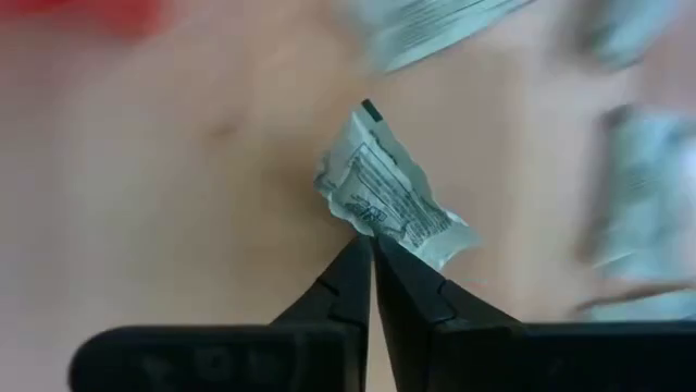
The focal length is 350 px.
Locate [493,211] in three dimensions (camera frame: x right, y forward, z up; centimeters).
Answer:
(4.8, 11.6, -0.6)

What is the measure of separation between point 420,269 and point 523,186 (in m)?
0.06

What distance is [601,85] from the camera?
11.9cm

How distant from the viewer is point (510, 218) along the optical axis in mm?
117

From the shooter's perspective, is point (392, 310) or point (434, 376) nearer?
point (434, 376)

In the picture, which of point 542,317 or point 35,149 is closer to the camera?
point 35,149

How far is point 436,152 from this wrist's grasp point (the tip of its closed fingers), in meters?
0.04

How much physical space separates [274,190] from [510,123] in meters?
0.08

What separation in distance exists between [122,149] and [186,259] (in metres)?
0.04

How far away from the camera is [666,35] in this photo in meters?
0.12

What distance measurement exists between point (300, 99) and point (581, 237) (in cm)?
10.5

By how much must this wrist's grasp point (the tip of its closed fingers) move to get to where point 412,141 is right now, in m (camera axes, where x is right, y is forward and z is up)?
(0.010, 0.002, 0.035)

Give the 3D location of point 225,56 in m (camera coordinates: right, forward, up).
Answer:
(-0.034, 0.101, 0.039)

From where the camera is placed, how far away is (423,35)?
10.3 centimetres

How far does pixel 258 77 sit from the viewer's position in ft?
0.34

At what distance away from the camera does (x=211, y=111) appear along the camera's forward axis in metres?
0.10

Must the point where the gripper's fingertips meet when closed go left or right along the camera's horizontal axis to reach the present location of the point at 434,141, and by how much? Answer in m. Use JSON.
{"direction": "right", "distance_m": 0.017}

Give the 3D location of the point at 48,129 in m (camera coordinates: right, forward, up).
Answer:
(-0.081, 0.096, 0.018)

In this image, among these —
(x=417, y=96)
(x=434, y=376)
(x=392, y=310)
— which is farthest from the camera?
(x=417, y=96)

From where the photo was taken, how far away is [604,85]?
11.9 centimetres

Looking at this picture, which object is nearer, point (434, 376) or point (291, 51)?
point (434, 376)

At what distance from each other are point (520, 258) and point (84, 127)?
0.454 ft

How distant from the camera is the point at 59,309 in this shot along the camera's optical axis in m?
0.10

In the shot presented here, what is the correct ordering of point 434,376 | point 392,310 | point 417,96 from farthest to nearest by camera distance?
point 417,96
point 392,310
point 434,376

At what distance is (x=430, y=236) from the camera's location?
0.11 metres

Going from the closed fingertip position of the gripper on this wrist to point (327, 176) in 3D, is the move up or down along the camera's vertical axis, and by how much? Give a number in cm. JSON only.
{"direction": "up", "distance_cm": 2.3}

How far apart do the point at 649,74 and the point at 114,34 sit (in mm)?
170
